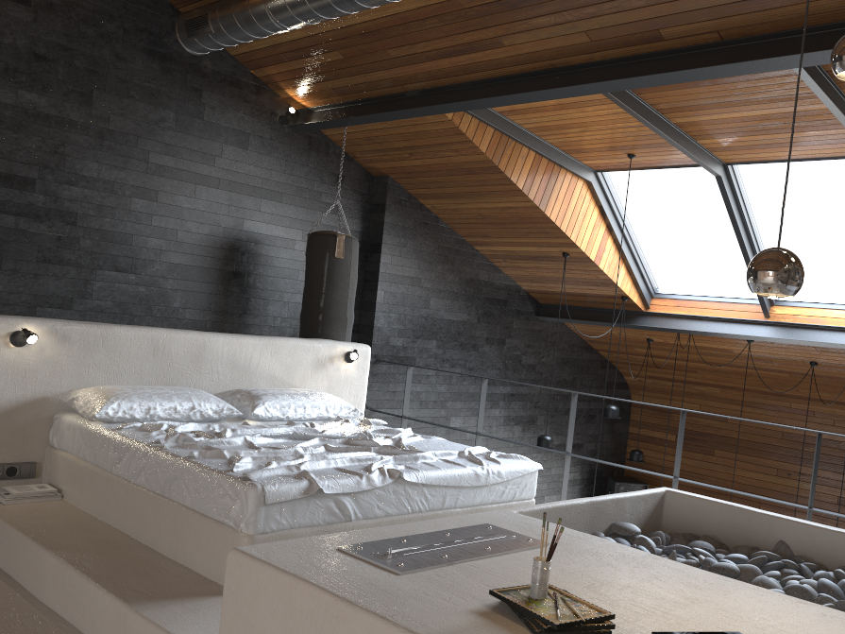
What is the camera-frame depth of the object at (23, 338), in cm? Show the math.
Edges: (9, 341), (37, 335)
Physical span parallel to the image plane: about 14.7 cm
Span in the image = sqrt((37 - 9)^2 + (341 - 335)^2) = 29 px
Focal length: about 840 px
Distance from the camera = focal length * physical span / span in the image = 840 * 14.7 / 29 = 425.8 cm
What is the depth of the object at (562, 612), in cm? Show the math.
Edges: (490, 591), (614, 617)
Physical span parallel to the image plane: about 33.7 cm
Span in the image = sqrt((614 - 490)^2 + (617 - 591)^2) = 127 px
Distance from the camera = focal length * physical span / span in the image = 840 * 33.7 / 127 = 222.9 cm
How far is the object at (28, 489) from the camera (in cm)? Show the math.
Edges: (2, 492), (56, 488)
Physical span parallel to the image plane: about 27.6 cm
Span in the image = sqrt((56 - 2)^2 + (492 - 488)^2) = 54 px
Distance from the camera = focal length * physical span / span in the image = 840 * 27.6 / 54 = 429.3 cm
